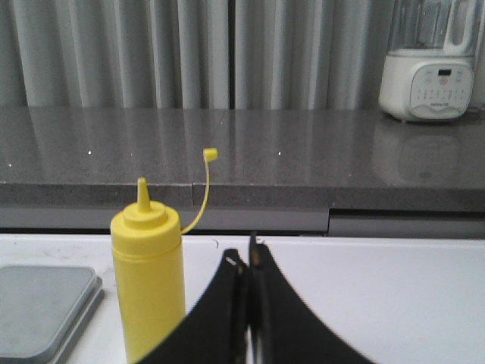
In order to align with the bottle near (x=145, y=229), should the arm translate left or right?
left

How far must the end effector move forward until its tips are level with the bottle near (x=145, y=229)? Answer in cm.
18.9

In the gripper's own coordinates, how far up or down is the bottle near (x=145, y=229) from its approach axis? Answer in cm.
8.9 down

